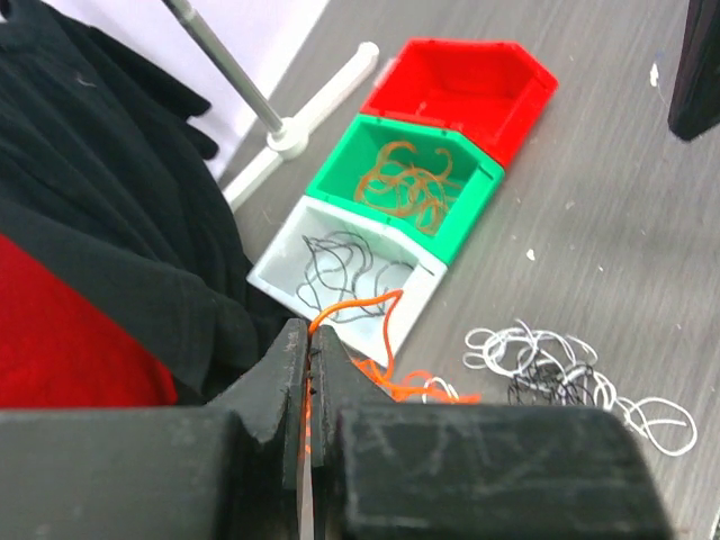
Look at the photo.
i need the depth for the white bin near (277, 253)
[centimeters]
54.9 centimeters
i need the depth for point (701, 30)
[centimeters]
22.4 centimeters
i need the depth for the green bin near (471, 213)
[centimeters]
51.4 centimeters
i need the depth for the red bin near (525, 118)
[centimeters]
54.2 centimeters
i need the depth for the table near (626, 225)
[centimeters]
47.7 centimeters
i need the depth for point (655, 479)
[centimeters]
38.2 centimeters
